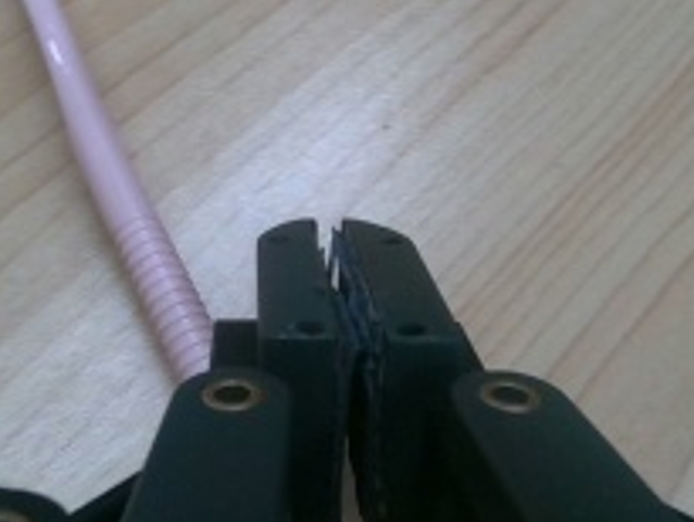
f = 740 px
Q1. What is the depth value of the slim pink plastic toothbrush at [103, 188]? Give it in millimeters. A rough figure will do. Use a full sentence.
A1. Seen from the camera, the slim pink plastic toothbrush at [103, 188] lies at a depth of 115 mm.

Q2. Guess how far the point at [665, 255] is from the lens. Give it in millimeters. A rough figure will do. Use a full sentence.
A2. Looking through the camera, the point at [665, 255] is about 136 mm away.

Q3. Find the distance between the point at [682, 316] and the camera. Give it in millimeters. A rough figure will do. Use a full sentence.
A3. Along the camera's viewing axis, the point at [682, 316] is 131 mm out.

